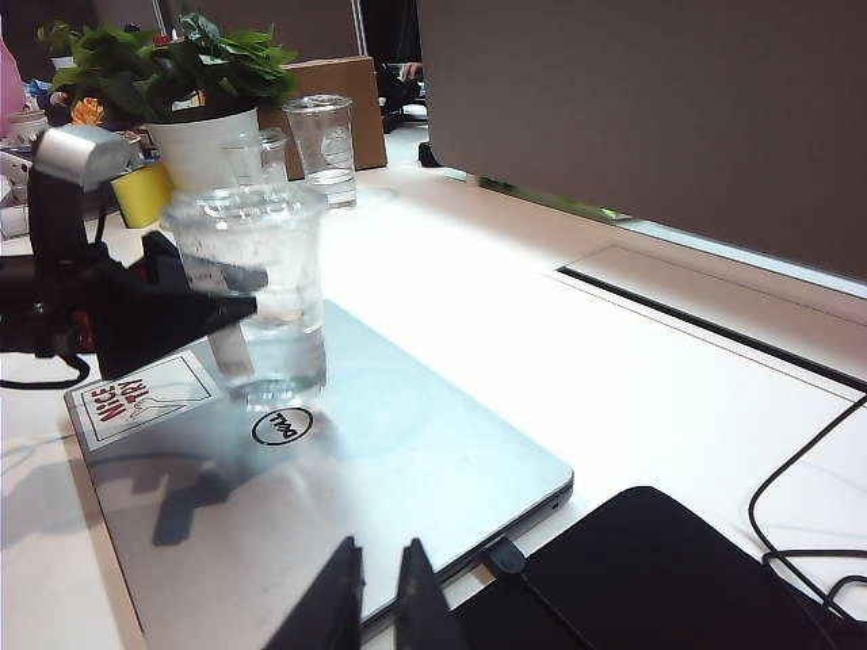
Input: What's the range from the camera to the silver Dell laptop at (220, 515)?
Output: Around 35 centimeters
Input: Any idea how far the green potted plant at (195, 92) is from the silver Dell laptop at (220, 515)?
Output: Around 74 centimeters
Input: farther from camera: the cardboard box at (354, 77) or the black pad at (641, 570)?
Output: The cardboard box
